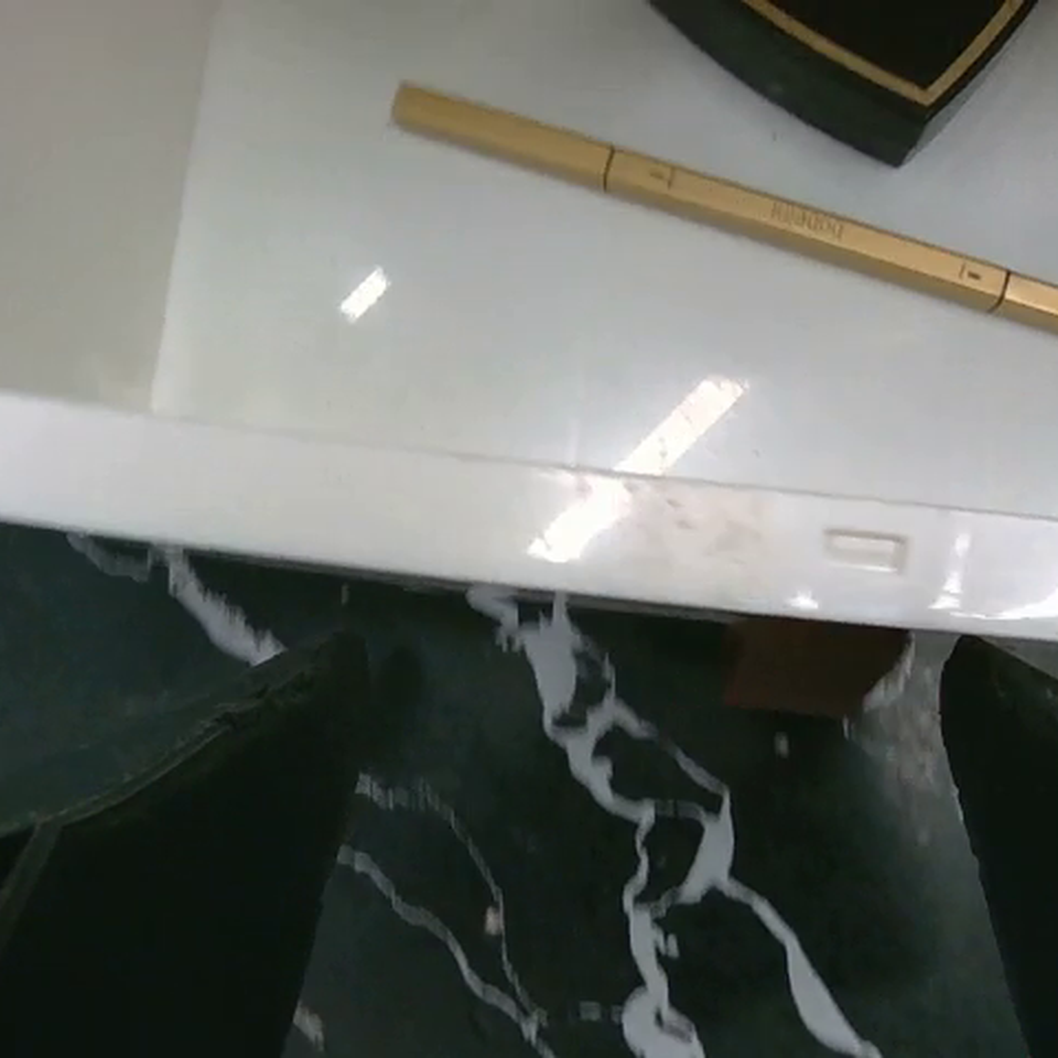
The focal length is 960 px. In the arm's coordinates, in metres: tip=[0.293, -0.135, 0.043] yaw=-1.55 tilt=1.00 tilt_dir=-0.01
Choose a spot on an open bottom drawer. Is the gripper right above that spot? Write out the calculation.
Open bottom drawer: pixel (679, 538)
Going straight down, the gripper lands at: (648, 651)
Gap right in the image: about 0.001 m
Gap up in the image: about 0.011 m
Image right, in the arm's axes = (cos(yaw), sin(yaw)) = (cos(-1.55), sin(-1.55)) = (0.021, -1.000)
Image up, in the arm's axes = (-sin(yaw), cos(yaw)) = (1.000, 0.021)
Move = gap right * image right + gap up * image up = 0.001 * (0.021, -1.000) + 0.011 * (1.000, 0.021) = (0.011, -0.001) m
Target = tip + move = (0.293, -0.135) + (0.011, -0.001) = (0.304, -0.136) m
Distance to move = sqrt(0.011^2 + (-0.001)^2) = 0.011 m
Lined up (within 0.02 m)? 0.011 < 0.02, so yes
